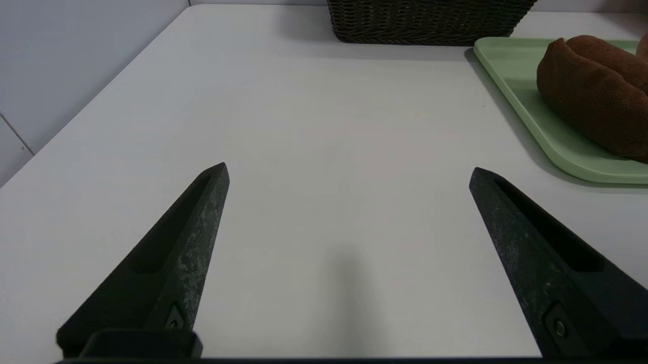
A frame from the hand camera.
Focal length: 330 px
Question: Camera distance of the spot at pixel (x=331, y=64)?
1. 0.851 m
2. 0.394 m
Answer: 2.

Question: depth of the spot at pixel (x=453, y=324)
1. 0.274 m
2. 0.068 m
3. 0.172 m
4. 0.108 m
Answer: 3.

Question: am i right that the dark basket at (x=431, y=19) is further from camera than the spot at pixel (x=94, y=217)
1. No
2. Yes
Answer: 2.

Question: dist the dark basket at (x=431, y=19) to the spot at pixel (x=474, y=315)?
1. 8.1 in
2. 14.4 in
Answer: 2.

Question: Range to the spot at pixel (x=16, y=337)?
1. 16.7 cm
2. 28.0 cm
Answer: 1.

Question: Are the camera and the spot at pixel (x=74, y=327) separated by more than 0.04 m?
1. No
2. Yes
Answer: 2.

